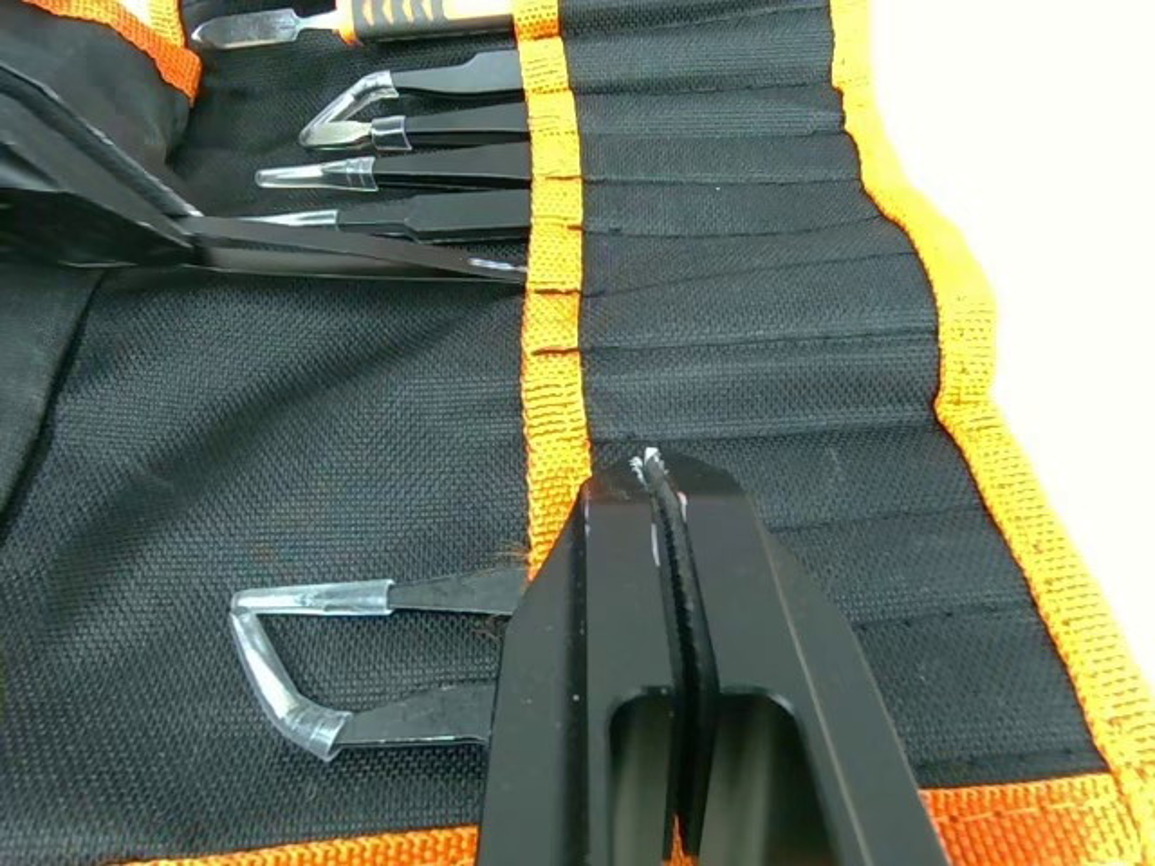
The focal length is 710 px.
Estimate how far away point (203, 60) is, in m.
0.167
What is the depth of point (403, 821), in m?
0.080
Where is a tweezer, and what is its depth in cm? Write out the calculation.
Location: (498, 166)
Edge pixels: (259, 184), (529, 164)
Size in pixels = sqrt((529 - 259)^2 + (184 - 164)^2) = 271 px
True size ≈ 5.7 cm
Depth = focal length * true size / size in pixels = 710 * 5.7 / 271 = 14.9 cm
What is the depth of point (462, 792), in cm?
8.1
